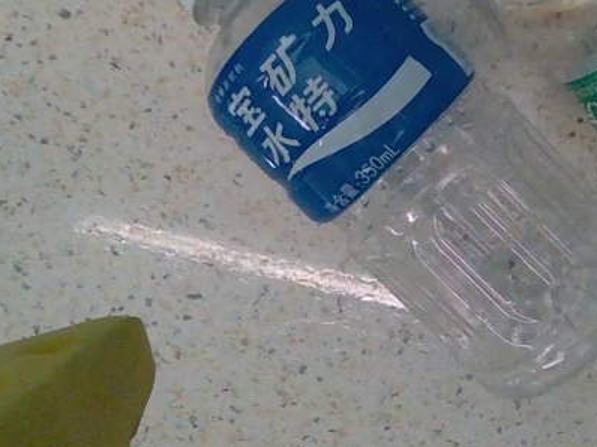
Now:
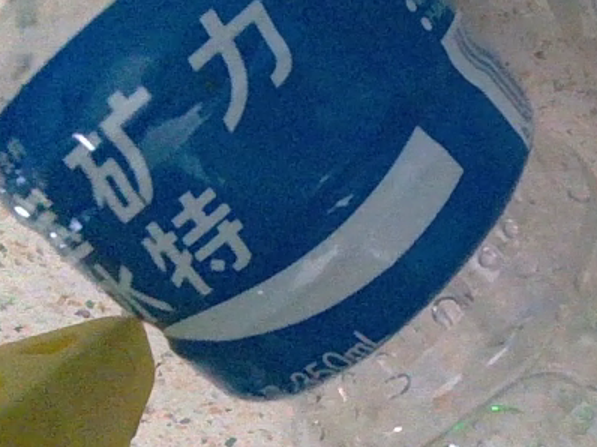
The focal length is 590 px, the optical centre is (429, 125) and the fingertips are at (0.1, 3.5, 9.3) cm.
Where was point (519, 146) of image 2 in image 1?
[462, 73]
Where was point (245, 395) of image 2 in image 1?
[331, 211]
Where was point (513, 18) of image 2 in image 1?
[476, 46]
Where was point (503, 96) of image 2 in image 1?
[454, 53]
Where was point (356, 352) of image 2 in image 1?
[385, 157]
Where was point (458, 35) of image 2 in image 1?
[429, 25]
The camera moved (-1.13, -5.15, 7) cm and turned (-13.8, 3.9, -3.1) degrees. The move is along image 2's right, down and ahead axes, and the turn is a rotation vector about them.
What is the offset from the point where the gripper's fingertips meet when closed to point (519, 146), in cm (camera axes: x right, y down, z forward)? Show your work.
Match in image 1: (462, 73)
Lens distortion: small
With the camera's turn undone = (462, 73) rotated by (13.8, -3.9, 3.1) degrees = (429, -75)
Parallax in y = -75 - 146 = -221 px
Pixels from centre = -75 - 125 = -200 px
Depth = (focal length * move down - pixels from centre * move ahead) / parallax = (590 * (-5.15) - (-200) * 7) / (-221) = (-3038.5 - (-1400)) / (-221) = -1638.5 / (-221) = 7.4 cm
Right of the camera = (x - centre x) * depth / focal length = (519 - 429) * 7.4 / 590 = 1.1 cm
Down from the camera = (y - centre y) * depth / focal length = (146 - 125) * 7.4 / 590 = 0.3 cm
From the fingertips = (right, down, depth) - fingertips = (1.1, 0.3, 7.4) - (0.1, 3.5, 9.3) = (1.0, -3.2, -1.9) cm
If I closed now, would that point be between the fingertips? no
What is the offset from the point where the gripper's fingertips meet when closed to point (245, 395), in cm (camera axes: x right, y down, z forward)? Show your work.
Match in image 1: (331, 211)
Lens distortion: small
With the camera's turn undone = (331, 211) rotated by (13.8, -3.9, 3.1) degrees = (289, 62)
Parallax in y = 62 - 395 = -333 px
Pixels from centre = 62 - 125 = -63 px
Depth = (focal length * move down - pixels from centre * move ahead) / parallax = (590 * (-5.15) - (-63) * 7) / (-333) = (-3038.5 - (-441)) / (-333) = -2597.5 / (-333) = 7.8 cm
Right of the camera = (x - centre x) * depth / focal length = (245 - 429) * 7.8 / 590 = -2.4 cm
Down from the camera = (y - centre y) * depth / focal length = (395 - 125) * 7.8 / 590 = 3.6 cm
From the fingertips = (right, down, depth) - fingertips = (-2.4, 3.6, 7.8) - (0.1, 3.5, 9.3) = (-2.5, 0.1, -1.5) cm
If I closed now, would that point be between the fingertips? maybe
